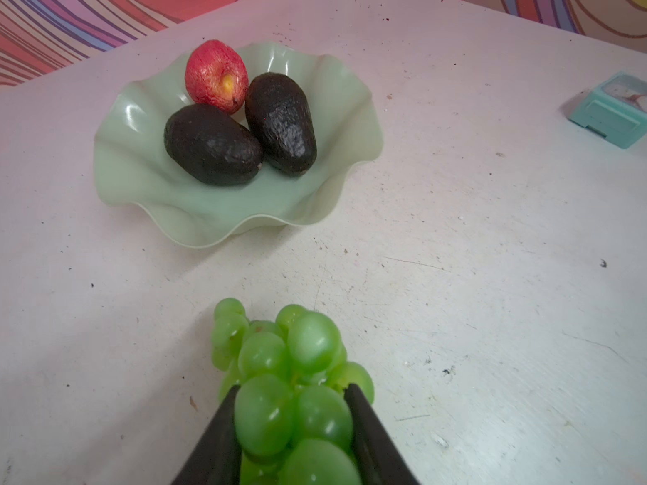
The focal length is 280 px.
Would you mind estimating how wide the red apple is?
I'd say 53 millimetres.
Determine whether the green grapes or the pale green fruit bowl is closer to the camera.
The green grapes sit closer.
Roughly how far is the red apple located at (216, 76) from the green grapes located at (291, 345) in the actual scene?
232 millimetres or so.
